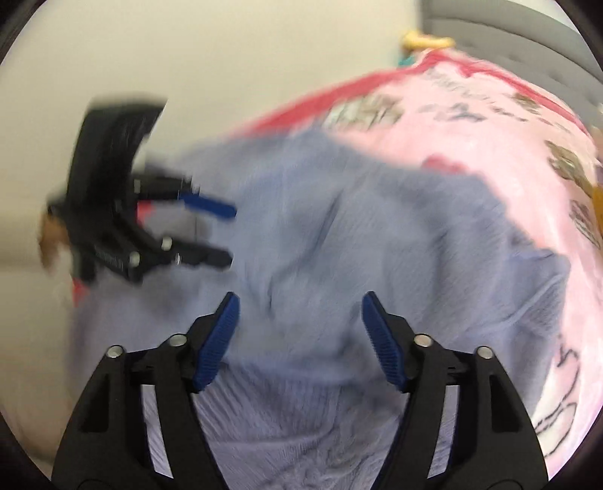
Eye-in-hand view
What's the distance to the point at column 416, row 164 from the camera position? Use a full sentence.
The point at column 416, row 164 has a depth from the camera of 12 in.
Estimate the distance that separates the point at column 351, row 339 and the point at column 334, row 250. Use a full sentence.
The point at column 334, row 250 lies at a distance from the point at column 351, row 339 of about 3 in.
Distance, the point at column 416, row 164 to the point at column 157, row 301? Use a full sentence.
The distance from the point at column 416, row 164 to the point at column 157, row 301 is 15 in.
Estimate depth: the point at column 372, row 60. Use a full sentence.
Looking through the camera, the point at column 372, row 60 is about 34 in away.
